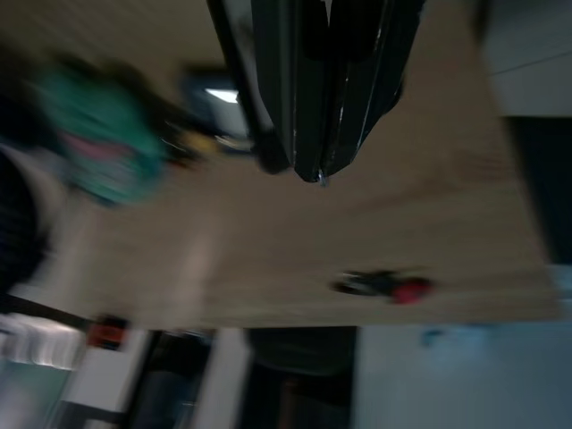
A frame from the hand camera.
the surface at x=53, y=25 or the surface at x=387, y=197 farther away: surface at x=387, y=197
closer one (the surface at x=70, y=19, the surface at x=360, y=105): surface at x=360, y=105
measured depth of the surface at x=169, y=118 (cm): 22.5
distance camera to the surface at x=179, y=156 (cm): 25.4
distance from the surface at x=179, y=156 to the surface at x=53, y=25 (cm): 10.1
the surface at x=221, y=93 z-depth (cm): 19.6
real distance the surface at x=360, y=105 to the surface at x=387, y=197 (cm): 20.0
